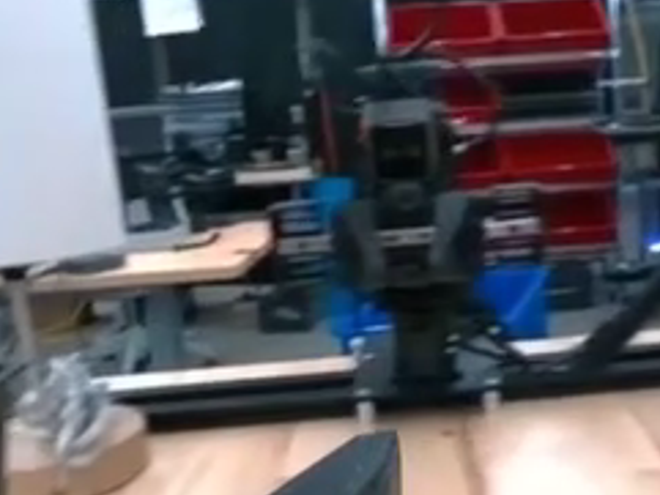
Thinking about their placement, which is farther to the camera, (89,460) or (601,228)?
(601,228)

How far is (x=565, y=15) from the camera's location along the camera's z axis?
4.186 m

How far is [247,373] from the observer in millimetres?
888

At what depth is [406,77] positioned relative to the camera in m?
0.658

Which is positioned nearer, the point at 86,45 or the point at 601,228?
the point at 86,45

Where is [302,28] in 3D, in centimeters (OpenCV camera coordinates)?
(-11.0, -108.8, 462.9)

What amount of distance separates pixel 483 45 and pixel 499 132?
43.5 centimetres

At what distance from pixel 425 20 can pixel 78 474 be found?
384.9cm

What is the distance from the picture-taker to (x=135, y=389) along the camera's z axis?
84.7cm

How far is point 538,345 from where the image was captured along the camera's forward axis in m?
0.872

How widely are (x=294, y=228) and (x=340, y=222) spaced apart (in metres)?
0.044

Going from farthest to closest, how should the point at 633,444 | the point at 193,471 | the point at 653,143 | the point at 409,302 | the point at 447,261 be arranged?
the point at 653,143 → the point at 409,302 → the point at 193,471 → the point at 633,444 → the point at 447,261

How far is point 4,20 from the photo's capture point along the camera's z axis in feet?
2.013

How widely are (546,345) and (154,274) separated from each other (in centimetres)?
123.8

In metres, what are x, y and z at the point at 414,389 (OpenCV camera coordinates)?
(0.073, 0.121, 0.748)

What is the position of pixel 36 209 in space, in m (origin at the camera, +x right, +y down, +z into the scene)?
(-0.189, -0.024, 0.633)

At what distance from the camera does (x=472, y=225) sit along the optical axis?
1.851 ft

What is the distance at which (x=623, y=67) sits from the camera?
4230 millimetres

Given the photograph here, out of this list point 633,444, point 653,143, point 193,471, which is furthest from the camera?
point 653,143

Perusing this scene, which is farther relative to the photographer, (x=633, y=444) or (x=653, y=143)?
(x=653, y=143)

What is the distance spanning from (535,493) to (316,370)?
1.021 feet

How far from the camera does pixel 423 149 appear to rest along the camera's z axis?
59.2cm

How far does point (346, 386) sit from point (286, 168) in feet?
11.387
